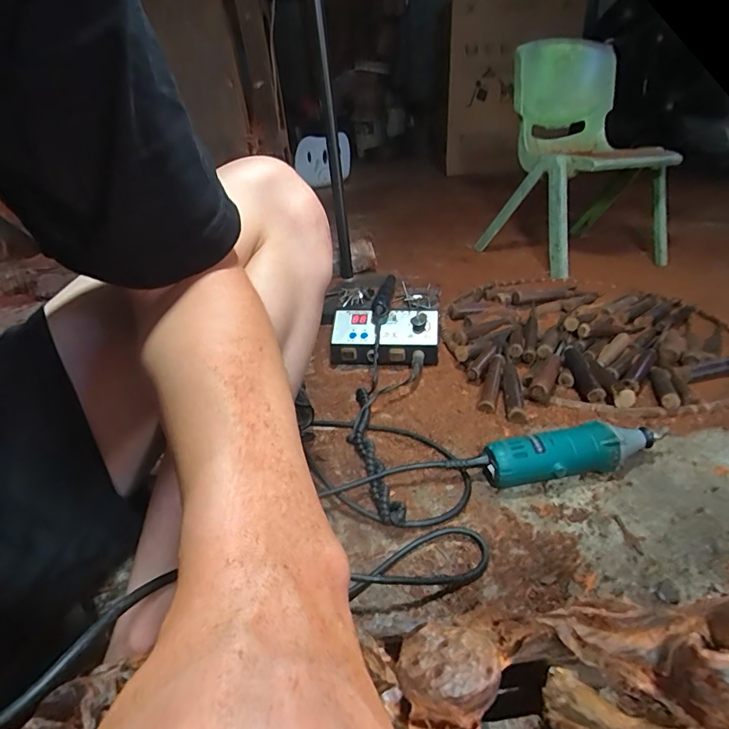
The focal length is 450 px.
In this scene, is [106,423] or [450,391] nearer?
[106,423]

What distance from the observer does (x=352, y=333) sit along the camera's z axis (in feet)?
2.502

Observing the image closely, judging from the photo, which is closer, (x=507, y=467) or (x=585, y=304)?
(x=507, y=467)

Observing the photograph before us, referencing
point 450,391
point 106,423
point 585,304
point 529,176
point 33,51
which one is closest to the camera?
point 33,51

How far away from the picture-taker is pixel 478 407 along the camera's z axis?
0.635 meters

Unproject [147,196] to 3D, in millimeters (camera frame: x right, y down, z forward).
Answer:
(-108, -84, 227)

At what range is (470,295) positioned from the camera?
1.001 meters

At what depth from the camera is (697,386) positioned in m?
0.698

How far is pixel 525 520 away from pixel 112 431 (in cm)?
39.7

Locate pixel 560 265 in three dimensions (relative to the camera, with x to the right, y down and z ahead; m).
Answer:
(0.459, -0.231, 1.061)

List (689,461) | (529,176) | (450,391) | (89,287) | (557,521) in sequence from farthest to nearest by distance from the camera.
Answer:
(529,176)
(450,391)
(689,461)
(557,521)
(89,287)

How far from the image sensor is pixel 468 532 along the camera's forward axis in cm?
46.2

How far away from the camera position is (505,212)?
1172mm

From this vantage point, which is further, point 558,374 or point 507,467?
point 558,374

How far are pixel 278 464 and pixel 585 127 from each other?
1378 mm

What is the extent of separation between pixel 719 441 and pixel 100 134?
0.681 m

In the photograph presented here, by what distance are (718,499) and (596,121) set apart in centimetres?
109.7

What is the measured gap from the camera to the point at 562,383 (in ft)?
2.223

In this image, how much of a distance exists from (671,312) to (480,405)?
1.634 feet

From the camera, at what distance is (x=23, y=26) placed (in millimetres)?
179

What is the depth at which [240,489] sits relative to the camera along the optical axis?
158mm

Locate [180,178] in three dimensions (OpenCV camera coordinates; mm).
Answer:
(-95, -97, 236)

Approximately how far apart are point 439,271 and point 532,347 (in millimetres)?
554
